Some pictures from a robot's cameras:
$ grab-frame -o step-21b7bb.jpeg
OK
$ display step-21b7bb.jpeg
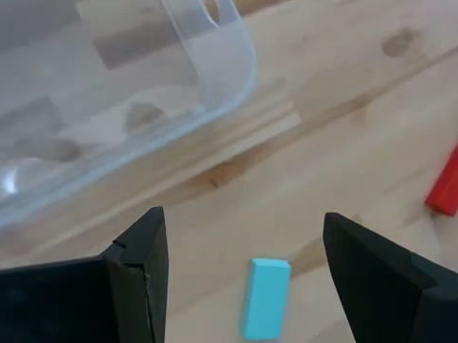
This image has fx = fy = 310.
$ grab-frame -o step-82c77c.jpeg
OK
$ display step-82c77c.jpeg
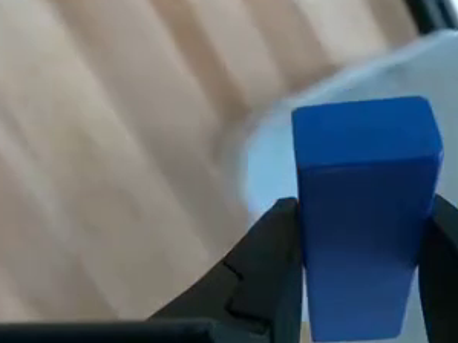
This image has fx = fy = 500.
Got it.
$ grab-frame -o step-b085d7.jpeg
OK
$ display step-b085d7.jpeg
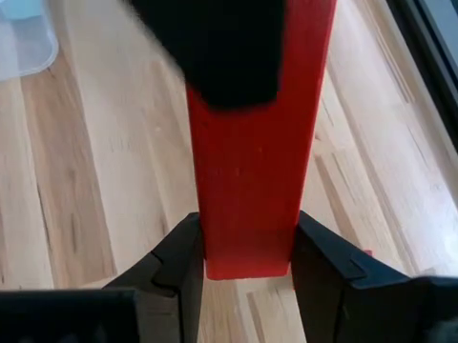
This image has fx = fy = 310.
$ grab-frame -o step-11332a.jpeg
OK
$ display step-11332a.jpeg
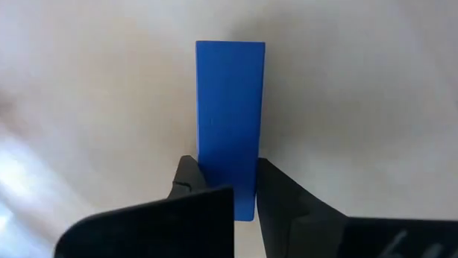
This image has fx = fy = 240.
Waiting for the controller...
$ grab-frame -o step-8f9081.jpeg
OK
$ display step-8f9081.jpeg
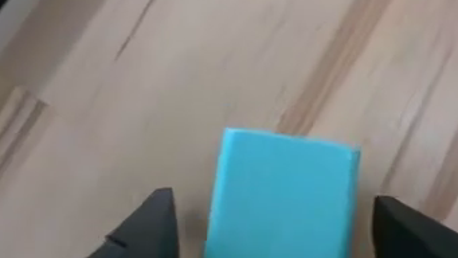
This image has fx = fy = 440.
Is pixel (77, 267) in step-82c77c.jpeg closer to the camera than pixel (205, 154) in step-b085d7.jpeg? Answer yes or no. no
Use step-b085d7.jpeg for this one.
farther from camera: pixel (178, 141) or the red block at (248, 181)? pixel (178, 141)
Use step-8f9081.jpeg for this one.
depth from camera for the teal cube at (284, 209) 8.7 centimeters
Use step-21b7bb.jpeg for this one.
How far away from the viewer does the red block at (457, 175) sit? 26.3 centimeters
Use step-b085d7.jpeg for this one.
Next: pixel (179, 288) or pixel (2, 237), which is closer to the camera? pixel (179, 288)
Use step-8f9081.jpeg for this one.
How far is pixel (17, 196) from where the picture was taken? 12.3 centimeters
